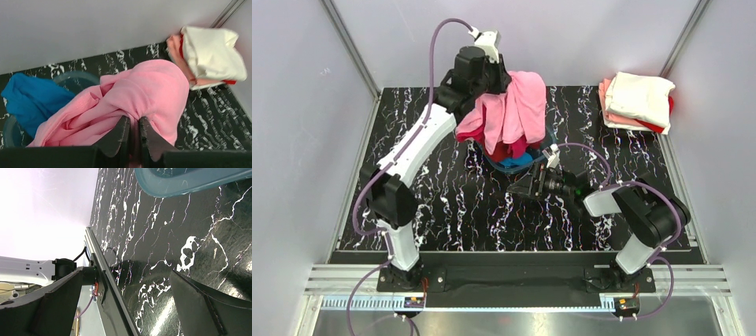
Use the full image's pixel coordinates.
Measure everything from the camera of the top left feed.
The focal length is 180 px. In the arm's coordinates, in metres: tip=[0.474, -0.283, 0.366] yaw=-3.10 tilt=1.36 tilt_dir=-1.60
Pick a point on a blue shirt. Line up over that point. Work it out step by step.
Blue shirt: at (35, 101)
Where the gripper would land: (135, 121)
Gap right in the image ~ -0.157 m
Gap up in the image ~ 0.116 m
Image right, in the arm's axes = (cos(yaw), sin(yaw)) = (cos(-3.10), sin(-3.10)) = (-0.999, -0.042)
Image up, in the arm's axes = (-sin(yaw), cos(yaw)) = (0.042, -0.999)
Move = gap right * image right + gap up * image up = -0.157 * (-0.999, -0.042) + 0.116 * (0.042, -0.999) = (0.162, -0.109) m
Target = tip + move = (0.474, -0.283) + (0.162, -0.109) = (0.636, -0.392) m
Distance to move = sqrt(0.162**2 + (-0.109)**2) = 0.195 m
Lined up before moving (within 0.02 m)? 0.195 >= 0.02, so no
